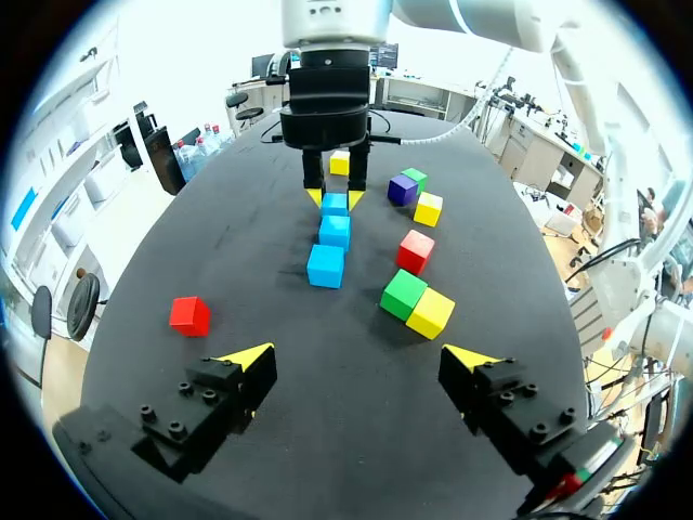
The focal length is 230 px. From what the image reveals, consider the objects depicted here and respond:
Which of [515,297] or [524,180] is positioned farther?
[524,180]

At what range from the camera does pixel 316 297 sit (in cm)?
22.0

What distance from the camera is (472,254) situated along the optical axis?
266 mm

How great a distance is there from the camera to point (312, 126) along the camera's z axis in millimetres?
135

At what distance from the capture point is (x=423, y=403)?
0.161 m

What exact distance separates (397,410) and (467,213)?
11.28 inches

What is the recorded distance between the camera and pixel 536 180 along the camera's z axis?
144.0 centimetres

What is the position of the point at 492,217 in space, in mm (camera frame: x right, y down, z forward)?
(219, -77, 317)

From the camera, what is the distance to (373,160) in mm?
395

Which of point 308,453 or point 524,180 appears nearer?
point 308,453

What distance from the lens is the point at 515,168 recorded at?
1.488 m

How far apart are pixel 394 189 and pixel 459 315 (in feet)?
0.622

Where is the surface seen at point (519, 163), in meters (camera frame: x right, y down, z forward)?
(1.370, -0.860, 1.424)

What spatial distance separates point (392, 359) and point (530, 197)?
197.7 centimetres

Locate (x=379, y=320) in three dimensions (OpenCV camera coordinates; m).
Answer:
(0.021, 0.052, 0.209)

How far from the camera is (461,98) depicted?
78.42 inches

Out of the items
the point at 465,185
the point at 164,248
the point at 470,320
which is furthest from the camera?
the point at 465,185

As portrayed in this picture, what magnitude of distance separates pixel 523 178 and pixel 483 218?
1825 mm

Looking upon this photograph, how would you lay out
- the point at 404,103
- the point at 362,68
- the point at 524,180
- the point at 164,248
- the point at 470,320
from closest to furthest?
1. the point at 362,68
2. the point at 470,320
3. the point at 164,248
4. the point at 524,180
5. the point at 404,103

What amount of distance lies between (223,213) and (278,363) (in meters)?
0.237

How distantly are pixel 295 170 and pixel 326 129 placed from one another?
0.255 m

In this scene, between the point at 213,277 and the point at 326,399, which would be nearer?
the point at 326,399

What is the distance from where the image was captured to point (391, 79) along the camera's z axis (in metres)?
2.018
